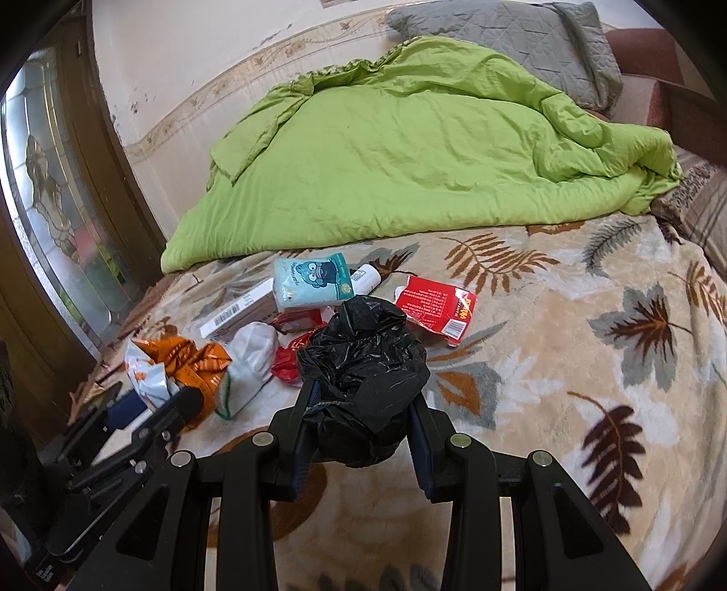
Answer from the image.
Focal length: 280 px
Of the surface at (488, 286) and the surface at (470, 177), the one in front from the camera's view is the surface at (488, 286).
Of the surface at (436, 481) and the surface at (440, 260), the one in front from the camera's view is the surface at (436, 481).
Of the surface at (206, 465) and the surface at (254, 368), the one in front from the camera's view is the surface at (206, 465).
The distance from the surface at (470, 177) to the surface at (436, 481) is 487 mm.
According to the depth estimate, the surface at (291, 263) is 264 mm from the camera.
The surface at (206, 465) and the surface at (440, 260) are 349 mm apart.
